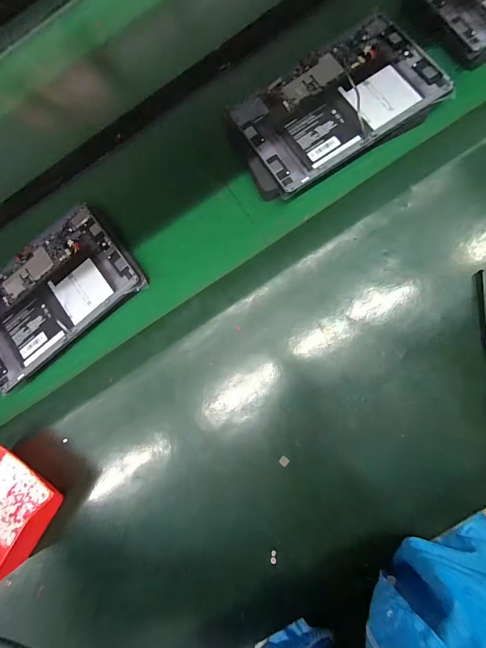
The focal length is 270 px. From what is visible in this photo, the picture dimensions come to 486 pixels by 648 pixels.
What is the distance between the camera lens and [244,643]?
316 mm

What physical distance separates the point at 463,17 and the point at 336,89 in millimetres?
186

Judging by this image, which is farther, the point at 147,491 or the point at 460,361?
the point at 147,491

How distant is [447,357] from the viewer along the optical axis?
32.4 centimetres

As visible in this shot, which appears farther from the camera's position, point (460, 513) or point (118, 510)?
point (118, 510)

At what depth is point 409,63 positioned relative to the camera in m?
0.368

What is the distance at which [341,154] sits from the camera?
36.4 cm

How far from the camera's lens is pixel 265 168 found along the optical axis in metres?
0.376

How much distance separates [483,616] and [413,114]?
49.5 centimetres

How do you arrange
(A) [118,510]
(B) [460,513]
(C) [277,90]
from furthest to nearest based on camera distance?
1. (C) [277,90]
2. (A) [118,510]
3. (B) [460,513]

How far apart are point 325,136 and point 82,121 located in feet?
2.918

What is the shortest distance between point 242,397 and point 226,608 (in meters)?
0.245

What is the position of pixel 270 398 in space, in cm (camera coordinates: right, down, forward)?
(3.7, 10.0, 36.8)

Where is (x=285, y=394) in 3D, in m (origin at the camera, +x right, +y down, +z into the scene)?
(0.057, 0.094, 0.366)

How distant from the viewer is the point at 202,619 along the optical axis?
0.330 meters

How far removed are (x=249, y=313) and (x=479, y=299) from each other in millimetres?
275

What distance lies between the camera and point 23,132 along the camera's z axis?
0.751 m

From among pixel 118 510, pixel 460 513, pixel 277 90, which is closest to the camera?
pixel 460 513

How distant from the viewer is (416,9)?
15.10 inches

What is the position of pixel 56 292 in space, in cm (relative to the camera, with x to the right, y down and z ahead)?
(-27.2, -4.6, 39.9)

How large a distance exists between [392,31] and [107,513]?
75.1 cm

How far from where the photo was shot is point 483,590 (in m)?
0.200

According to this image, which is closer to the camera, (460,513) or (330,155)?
(460,513)
